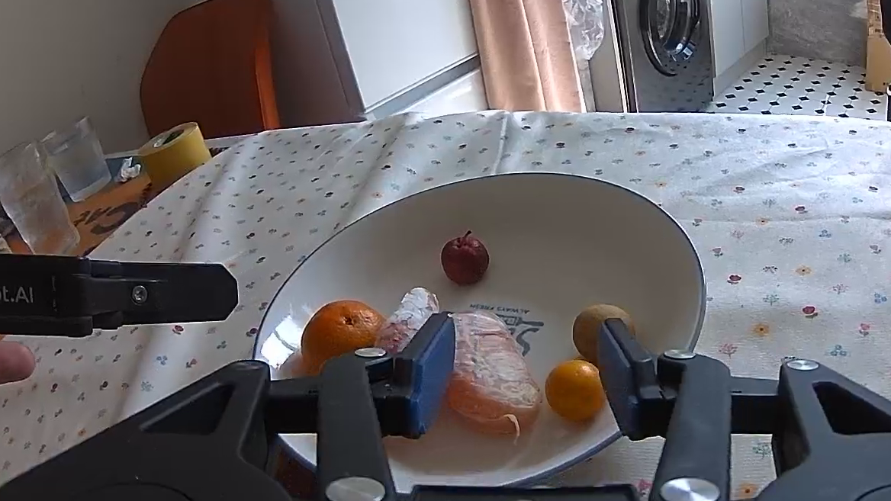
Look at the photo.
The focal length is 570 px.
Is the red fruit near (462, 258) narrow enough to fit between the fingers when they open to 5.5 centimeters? yes
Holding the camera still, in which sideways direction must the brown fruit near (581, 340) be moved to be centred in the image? left
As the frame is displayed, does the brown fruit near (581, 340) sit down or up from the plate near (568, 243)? down
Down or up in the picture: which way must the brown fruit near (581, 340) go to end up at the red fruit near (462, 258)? up
